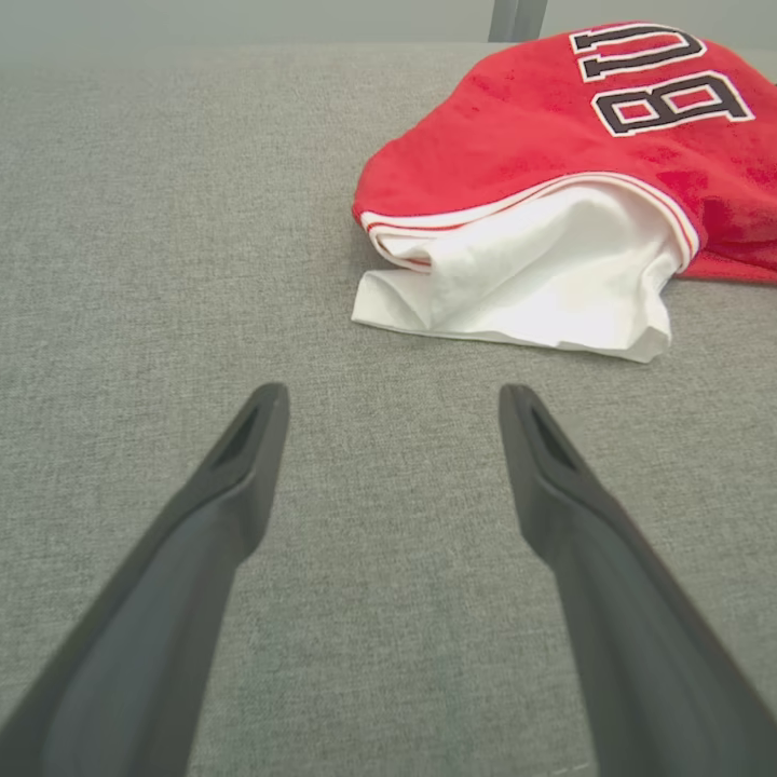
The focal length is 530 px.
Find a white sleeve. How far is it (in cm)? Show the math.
Pixel: (540, 281)
Opposite edges: (516, 343), (535, 189)
Apparent size = sqrt((535 - 516)^2 + (343 - 189)^2) = 155 px
Actual size ≈ 6.1 cm
Distance = focal length * actual size / apparent size = 530 * 6.1 / 155 = 20.9 cm
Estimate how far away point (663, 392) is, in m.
0.204
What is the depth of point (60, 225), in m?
0.241
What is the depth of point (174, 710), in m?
0.063
